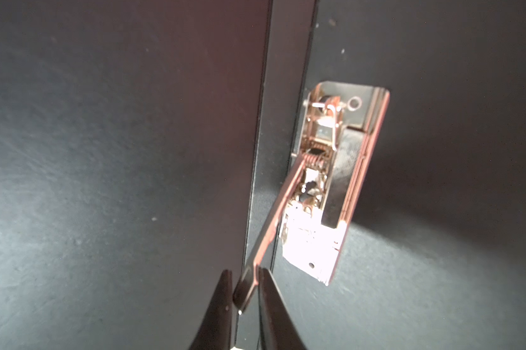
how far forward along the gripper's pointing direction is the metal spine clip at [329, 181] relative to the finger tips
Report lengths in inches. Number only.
1

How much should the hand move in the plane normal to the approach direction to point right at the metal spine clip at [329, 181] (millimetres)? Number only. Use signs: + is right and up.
43, 31

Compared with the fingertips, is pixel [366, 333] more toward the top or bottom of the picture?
bottom

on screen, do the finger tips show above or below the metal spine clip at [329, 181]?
below

